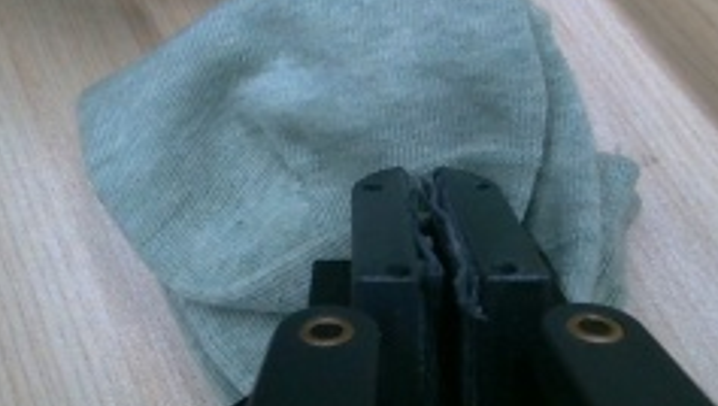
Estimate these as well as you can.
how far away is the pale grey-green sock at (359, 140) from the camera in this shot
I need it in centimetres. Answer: 9.3 cm
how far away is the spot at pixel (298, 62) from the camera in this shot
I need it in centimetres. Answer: 9.4 cm
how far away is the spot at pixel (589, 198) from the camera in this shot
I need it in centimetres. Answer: 9.5 cm
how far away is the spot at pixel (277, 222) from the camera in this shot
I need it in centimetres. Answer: 9.6 cm
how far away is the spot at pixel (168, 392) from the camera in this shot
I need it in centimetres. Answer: 11.7 cm
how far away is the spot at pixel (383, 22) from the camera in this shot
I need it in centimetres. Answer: 9.4 cm
